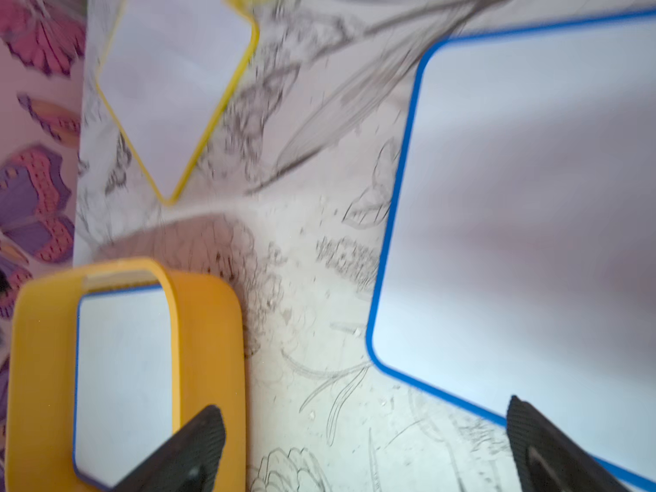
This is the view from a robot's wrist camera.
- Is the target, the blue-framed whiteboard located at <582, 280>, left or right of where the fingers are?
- right
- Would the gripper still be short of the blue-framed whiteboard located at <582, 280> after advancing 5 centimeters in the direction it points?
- yes
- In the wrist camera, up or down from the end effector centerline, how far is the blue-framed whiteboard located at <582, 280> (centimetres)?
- up 0.8 centimeters
